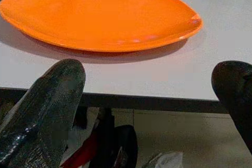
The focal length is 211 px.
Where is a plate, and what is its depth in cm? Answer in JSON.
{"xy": [101, 9], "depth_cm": 28.5}
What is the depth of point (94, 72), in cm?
18.4
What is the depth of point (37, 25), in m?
0.23
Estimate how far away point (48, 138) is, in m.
0.06
